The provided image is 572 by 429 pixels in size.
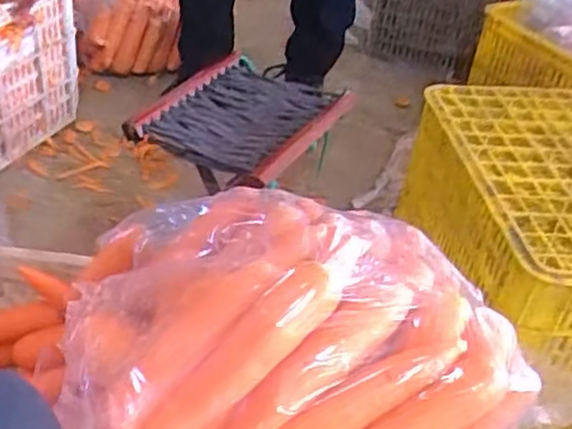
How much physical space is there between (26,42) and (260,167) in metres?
0.657

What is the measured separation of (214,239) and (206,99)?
51.6 cm

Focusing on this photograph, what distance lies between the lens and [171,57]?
179.0 centimetres

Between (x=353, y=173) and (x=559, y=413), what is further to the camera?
(x=353, y=173)

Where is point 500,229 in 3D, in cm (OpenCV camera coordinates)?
(28.9, 2.1, 99.2)

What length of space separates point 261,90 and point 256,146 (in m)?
0.142

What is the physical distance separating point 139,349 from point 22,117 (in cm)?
103.0

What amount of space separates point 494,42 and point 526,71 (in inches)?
4.33

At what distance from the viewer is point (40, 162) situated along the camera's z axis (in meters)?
1.484

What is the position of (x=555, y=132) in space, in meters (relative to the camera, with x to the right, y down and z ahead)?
(0.430, -0.130, 1.194)

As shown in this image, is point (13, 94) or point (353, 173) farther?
point (353, 173)

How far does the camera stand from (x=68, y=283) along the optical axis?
826mm

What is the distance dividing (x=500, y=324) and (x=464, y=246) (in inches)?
20.15

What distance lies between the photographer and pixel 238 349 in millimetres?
540

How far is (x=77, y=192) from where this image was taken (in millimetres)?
1431

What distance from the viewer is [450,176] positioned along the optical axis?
1137 millimetres

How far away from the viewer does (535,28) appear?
1665mm

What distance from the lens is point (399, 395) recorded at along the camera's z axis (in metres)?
0.557

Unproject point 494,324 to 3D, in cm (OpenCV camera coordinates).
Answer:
(17.4, 9.2, 61.0)

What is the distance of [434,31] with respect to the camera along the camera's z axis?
2.017m

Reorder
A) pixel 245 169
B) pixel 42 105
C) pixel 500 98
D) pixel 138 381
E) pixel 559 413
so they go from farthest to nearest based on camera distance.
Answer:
pixel 42 105
pixel 500 98
pixel 245 169
pixel 559 413
pixel 138 381

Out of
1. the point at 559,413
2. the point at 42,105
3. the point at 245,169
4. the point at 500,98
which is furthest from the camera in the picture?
the point at 42,105

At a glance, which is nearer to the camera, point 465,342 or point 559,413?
point 465,342
